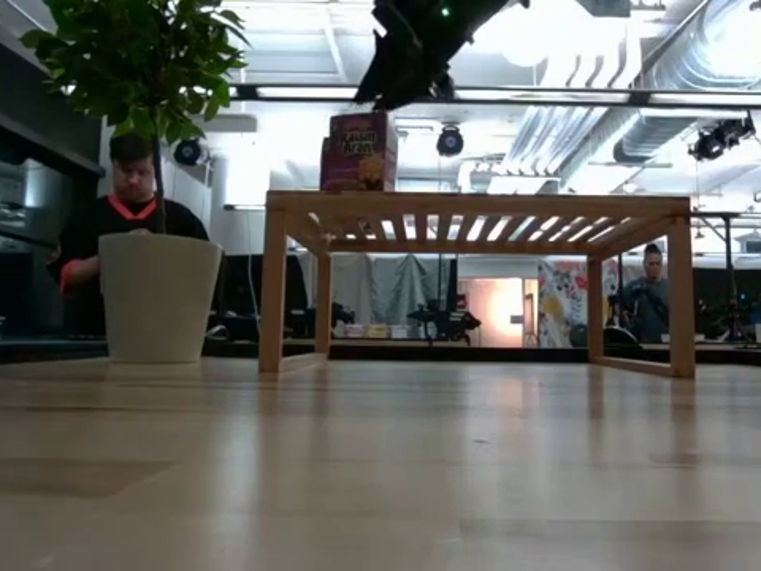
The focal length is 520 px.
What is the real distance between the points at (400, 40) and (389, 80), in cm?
6.3
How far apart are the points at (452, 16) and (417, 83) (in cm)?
9.5
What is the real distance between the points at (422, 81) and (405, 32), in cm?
12.8
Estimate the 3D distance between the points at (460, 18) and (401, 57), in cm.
8.1
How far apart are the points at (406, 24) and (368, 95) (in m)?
0.100
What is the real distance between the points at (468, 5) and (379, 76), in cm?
12.1
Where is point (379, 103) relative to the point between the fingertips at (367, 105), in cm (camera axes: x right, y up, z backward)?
1.3, 1.0, -2.2
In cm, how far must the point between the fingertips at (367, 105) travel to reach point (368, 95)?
3.6
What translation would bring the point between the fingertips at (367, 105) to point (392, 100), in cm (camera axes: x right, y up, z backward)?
2.9, 1.2, -1.8
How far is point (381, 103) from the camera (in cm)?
64.1
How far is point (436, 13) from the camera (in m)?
0.559
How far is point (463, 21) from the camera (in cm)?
55.6
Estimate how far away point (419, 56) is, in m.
0.532
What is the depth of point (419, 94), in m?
0.633
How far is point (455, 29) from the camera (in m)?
0.562
